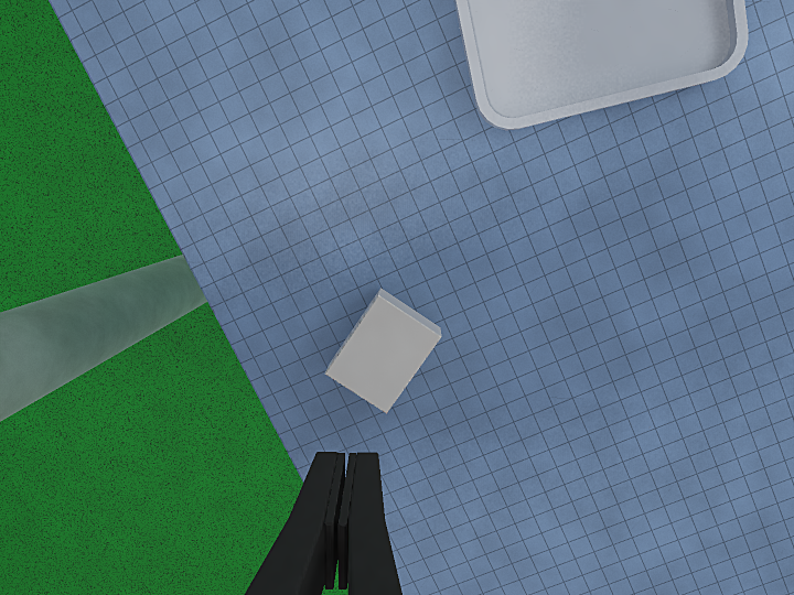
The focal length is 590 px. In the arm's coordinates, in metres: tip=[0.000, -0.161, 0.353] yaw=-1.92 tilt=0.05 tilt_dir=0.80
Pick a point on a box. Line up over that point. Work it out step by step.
Box: at (384, 350)
Going straight down, the gripper lands at: (394, 281)
Error right in the picture ~ -0.005 m
Error up in the picture ~ -0.044 m
Picture right, in the arm's axes = (cos(yaw), sin(yaw)) = (cos(-1.92), sin(-1.92)) = (-0.342, -0.940)
Picture up, in the arm's axes = (-sin(yaw), cos(yaw)) = (0.940, -0.342)
Move = error right * picture right + error up * picture up = -0.005 * (-0.342, -0.940) + (-0.044) * (0.940, -0.342) = (-0.040, 0.020) m
Target = tip + move = (0.000, -0.161) + (-0.040, 0.020) = (-0.040, -0.141) m
Distance to move = sqrt((-0.040)**2 + 0.020**2) = 0.045 m
Lined up before the move (within 0.02 m)? 0.045 >= 0.02, so no
